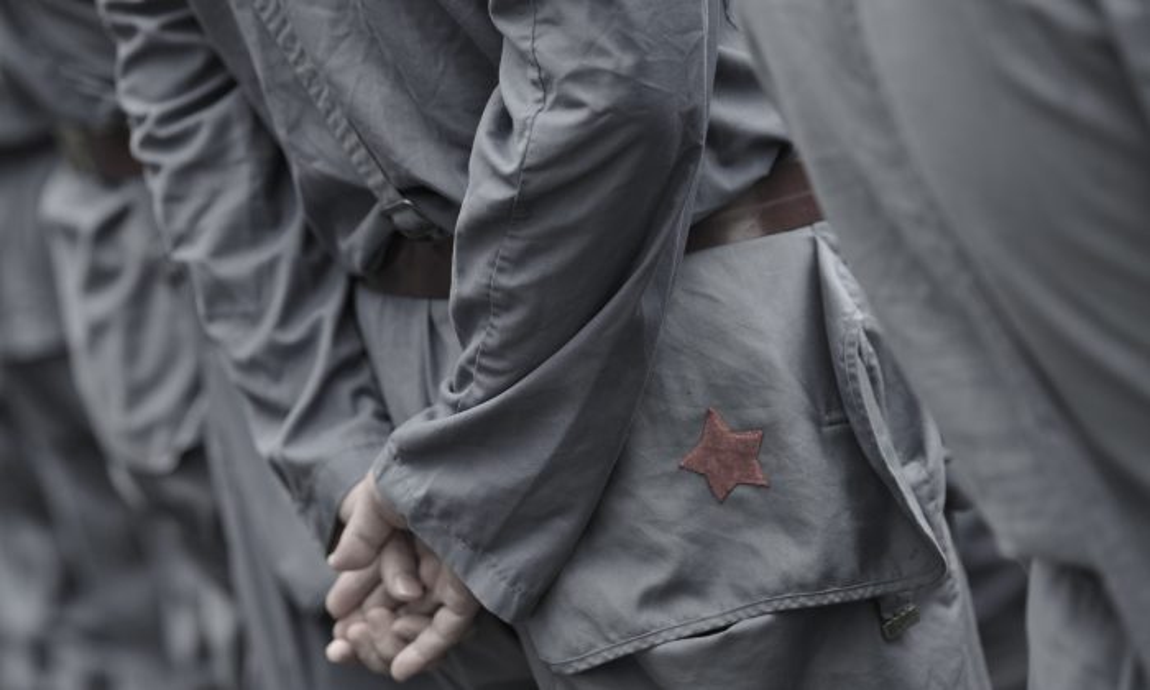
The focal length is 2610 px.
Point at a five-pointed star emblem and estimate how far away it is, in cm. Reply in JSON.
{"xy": [726, 457], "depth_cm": 175.0}
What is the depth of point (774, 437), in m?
1.747
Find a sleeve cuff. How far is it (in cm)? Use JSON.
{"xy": [449, 541], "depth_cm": 177.4}
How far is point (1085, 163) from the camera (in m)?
1.226
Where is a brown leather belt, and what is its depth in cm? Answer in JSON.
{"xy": [705, 234], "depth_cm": 177.8}
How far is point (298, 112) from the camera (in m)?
1.893
